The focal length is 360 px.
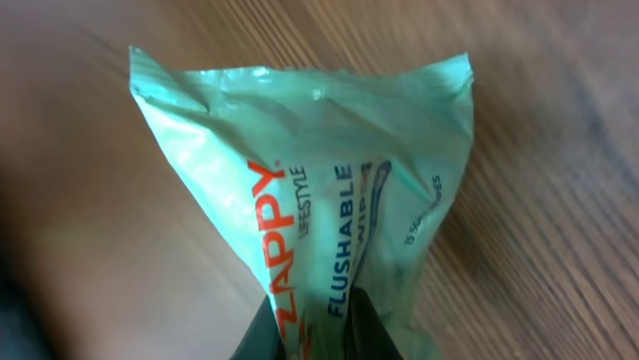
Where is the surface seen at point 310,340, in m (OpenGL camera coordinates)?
(-0.002, -0.030, -0.067)

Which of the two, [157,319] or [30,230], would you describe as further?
[30,230]

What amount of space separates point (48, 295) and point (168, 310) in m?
0.143

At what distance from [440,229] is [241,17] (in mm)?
154

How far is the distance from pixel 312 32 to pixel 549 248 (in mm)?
147

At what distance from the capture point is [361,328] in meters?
0.065

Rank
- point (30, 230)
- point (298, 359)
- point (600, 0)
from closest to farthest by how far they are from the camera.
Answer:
point (298, 359) < point (600, 0) < point (30, 230)

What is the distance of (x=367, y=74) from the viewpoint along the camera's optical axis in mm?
172

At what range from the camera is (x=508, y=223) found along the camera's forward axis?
154 mm

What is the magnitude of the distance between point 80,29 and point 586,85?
1.009 feet

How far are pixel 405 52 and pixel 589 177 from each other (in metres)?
0.091

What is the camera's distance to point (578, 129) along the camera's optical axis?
140 mm

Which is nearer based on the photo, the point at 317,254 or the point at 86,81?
the point at 317,254

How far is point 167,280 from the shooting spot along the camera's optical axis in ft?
0.799

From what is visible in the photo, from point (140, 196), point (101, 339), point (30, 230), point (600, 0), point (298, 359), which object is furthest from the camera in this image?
point (30, 230)

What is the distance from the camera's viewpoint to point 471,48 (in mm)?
153

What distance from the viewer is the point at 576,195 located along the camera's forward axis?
0.143 meters

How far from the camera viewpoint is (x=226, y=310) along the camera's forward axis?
0.225 metres

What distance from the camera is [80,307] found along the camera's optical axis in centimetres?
28.8

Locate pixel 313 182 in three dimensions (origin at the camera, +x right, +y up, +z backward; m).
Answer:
(-0.001, 0.000, -0.076)

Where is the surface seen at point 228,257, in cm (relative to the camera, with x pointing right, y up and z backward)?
(-5.6, -4.7, -21.9)

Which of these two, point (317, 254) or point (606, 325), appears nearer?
point (317, 254)

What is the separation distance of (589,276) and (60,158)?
0.346 metres
